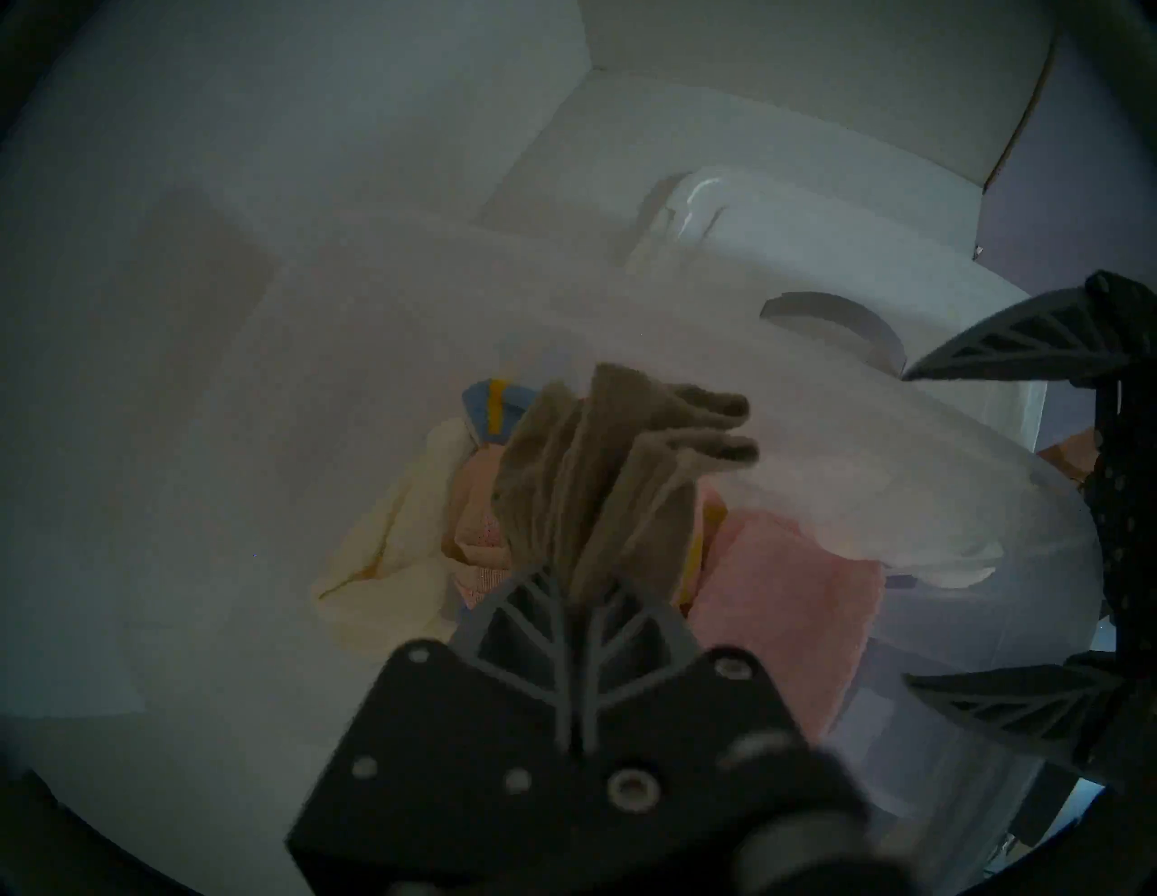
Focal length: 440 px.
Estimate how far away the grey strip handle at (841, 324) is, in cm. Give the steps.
Physical span ~ 11.8 cm
Opposite edges: (777, 297), (905, 351)
Span in pixels = sqrt((905 - 777)**2 + (351 - 297)**2) = 139 px
Distance = focal length * physical span / span in pixels = 440 * 11.8 / 139 = 37.4 cm
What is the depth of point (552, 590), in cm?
9.5
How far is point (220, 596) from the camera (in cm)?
40.6
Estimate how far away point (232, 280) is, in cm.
30.4
